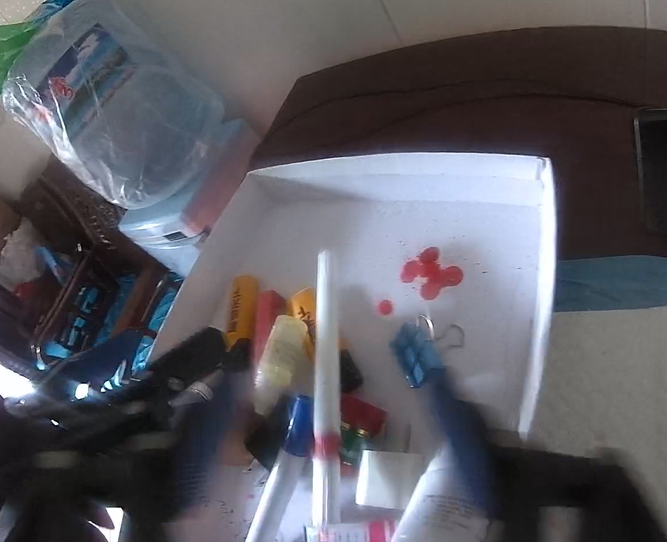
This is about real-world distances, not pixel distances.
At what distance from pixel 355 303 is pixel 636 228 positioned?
20.0 centimetres

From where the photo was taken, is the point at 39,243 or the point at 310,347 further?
the point at 39,243

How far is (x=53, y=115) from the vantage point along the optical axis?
378 millimetres

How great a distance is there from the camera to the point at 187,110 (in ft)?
1.685

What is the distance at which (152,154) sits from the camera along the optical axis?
497 mm

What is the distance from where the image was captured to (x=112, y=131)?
0.441 m

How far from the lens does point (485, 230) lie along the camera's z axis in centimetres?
21.9

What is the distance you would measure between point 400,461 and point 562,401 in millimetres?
90

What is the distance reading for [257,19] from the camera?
45.7 centimetres

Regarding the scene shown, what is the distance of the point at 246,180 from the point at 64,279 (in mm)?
1324

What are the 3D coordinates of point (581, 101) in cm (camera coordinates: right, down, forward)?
(22.4, -15.4, 23.6)

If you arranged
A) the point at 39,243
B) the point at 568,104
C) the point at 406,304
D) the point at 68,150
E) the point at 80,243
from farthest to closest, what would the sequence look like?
the point at 39,243 > the point at 80,243 > the point at 68,150 > the point at 568,104 > the point at 406,304

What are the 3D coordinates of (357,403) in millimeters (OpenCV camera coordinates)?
(13, 69, 177)

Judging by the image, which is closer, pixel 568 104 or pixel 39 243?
pixel 568 104

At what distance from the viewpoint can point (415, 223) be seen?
0.248 meters

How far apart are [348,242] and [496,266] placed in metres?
0.111

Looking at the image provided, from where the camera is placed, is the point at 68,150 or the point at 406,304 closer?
the point at 406,304

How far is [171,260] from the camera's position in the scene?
67.6 cm

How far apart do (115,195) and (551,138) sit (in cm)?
63.9

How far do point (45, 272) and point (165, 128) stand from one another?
1.525 m

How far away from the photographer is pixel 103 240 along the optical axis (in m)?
1.089

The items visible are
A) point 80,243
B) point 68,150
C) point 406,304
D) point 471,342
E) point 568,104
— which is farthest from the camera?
point 80,243

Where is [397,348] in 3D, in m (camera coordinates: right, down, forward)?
(0.038, 0.045, 0.202)
